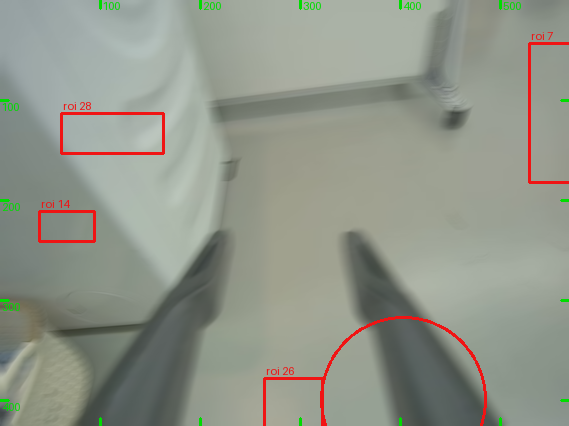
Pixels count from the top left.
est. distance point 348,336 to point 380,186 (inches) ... 13.3
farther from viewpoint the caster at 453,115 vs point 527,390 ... caster at 453,115
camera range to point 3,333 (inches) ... 14.2
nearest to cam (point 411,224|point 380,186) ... point 411,224
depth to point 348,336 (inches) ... 15.3
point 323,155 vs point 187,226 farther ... point 323,155
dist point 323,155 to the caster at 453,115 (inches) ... 12.7
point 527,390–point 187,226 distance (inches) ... 18.4
